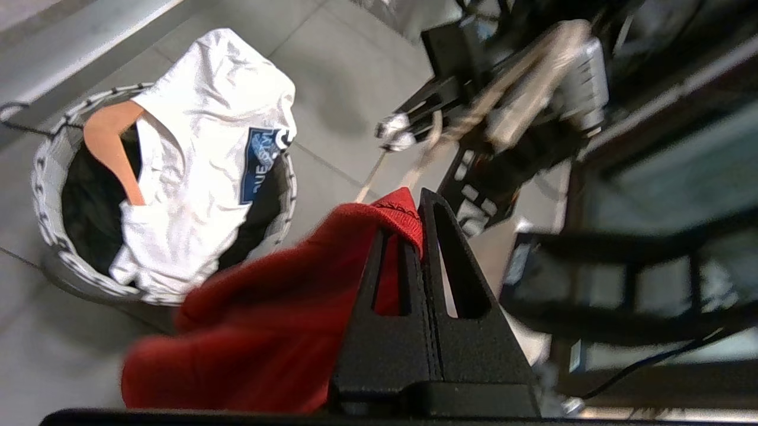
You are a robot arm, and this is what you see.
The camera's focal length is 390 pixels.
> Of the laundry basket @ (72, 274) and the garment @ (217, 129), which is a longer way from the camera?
garment
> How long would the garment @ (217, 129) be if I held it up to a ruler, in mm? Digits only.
432
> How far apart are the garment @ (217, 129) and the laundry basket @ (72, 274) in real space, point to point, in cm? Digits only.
29.5
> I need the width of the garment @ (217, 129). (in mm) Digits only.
211
